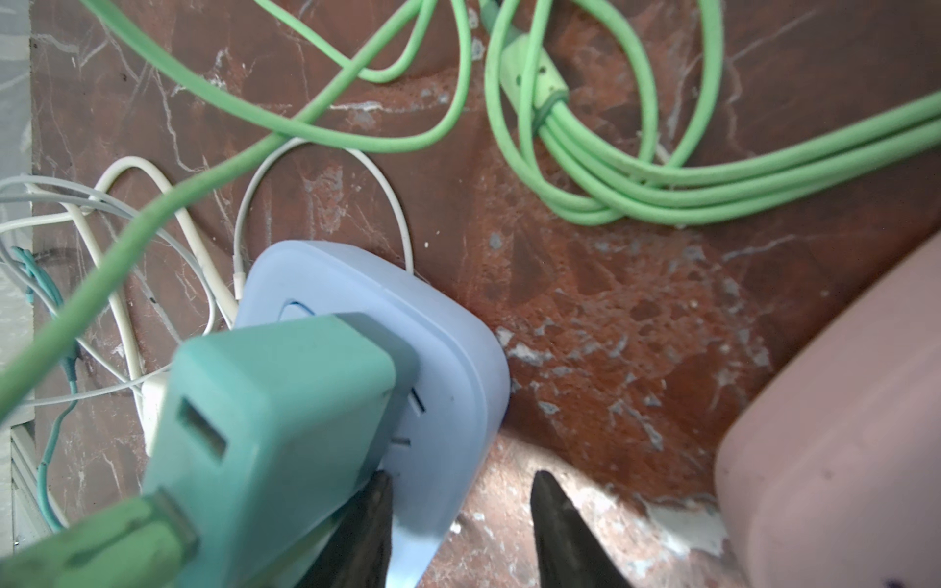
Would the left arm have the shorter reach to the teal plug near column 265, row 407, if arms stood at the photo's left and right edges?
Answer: yes
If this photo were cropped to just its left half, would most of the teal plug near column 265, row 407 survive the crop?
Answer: yes
